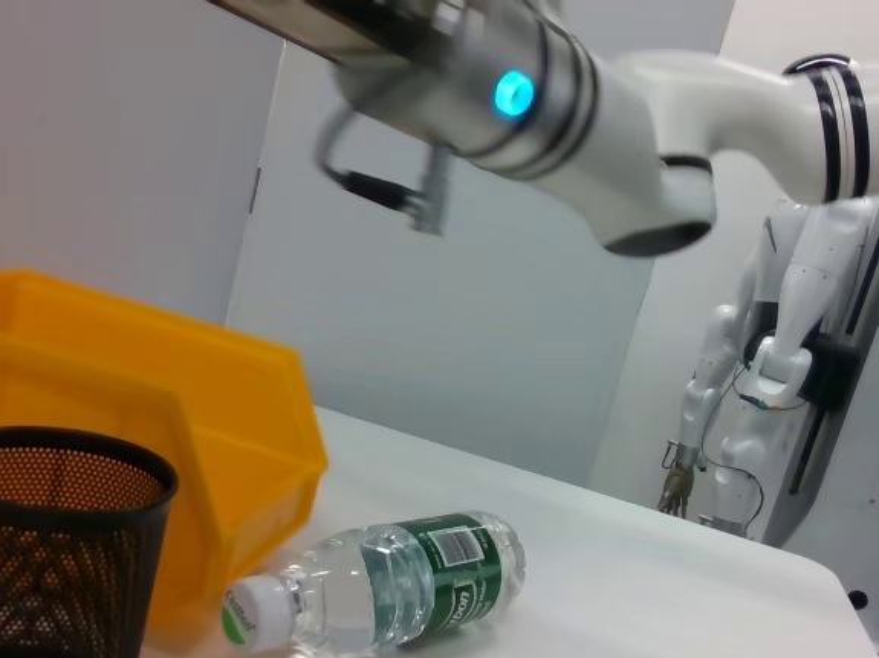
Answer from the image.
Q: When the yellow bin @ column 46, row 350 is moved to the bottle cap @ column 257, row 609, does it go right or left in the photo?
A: right
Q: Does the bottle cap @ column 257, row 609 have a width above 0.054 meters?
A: No
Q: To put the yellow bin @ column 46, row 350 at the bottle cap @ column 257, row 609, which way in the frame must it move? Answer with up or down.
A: down
